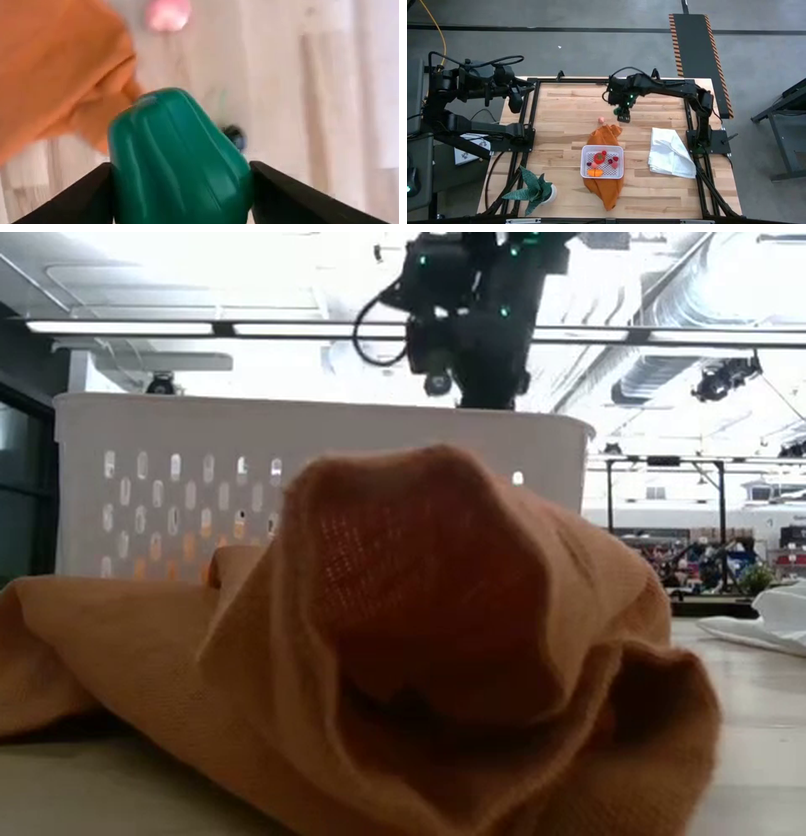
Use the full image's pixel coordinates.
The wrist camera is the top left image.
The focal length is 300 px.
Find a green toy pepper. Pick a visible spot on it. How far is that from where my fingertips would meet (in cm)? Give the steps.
Where the fingertips would meet: pixel (185, 174), depth ≈ 10.9 cm
Green toy pepper: pixel (179, 174), depth ≈ 8.4 cm
Ahead = object depth - fingertip depth = 8.4 - 10.9 = -2.5 cm
Right of the fingertips ≈ -0.4 cm
Down from the fingertips ≈ -0.4 cm
Straight-line distance = √(ahead² + right² + down²) = √((-2.5)² + (-0.4)² + (-0.4)²) = 2.6 cm
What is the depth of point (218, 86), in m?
0.248
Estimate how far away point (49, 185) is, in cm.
26.3
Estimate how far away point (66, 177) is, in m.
0.262
